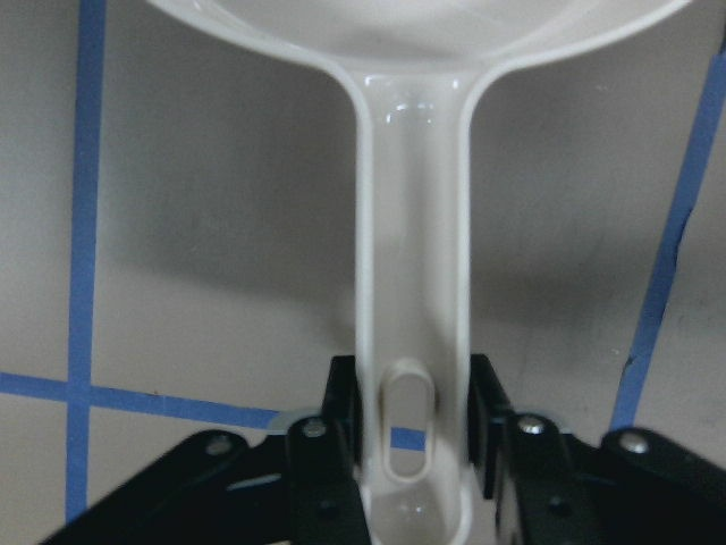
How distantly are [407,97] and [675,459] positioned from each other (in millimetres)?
124

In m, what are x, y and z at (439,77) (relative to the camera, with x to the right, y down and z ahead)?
(0.023, -0.062, 0.168)

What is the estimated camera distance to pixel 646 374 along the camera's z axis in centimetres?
22.8

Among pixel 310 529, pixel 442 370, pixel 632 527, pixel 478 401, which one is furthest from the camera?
pixel 442 370

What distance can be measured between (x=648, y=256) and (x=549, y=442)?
15.1 cm

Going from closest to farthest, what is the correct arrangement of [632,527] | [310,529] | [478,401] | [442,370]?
[310,529]
[632,527]
[478,401]
[442,370]

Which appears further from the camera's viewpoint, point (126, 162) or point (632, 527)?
point (126, 162)

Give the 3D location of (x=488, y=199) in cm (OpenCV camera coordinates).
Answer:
(4.9, -2.9, 21.5)

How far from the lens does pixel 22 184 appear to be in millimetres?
214

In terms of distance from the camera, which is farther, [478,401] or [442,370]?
[442,370]

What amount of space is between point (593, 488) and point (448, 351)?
0.061m

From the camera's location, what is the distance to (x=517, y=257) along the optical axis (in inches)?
8.62

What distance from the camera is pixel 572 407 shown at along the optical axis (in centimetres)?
23.0

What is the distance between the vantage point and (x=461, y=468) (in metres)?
0.150

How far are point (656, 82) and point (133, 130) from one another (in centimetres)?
21.0

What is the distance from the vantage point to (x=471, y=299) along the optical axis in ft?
0.728

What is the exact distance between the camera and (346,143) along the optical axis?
0.211 metres

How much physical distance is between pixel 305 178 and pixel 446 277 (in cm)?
8.1

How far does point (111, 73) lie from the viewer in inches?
8.14

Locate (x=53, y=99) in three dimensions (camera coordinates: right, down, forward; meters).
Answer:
(-0.125, -0.068, 0.208)

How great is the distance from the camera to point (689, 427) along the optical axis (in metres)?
0.232
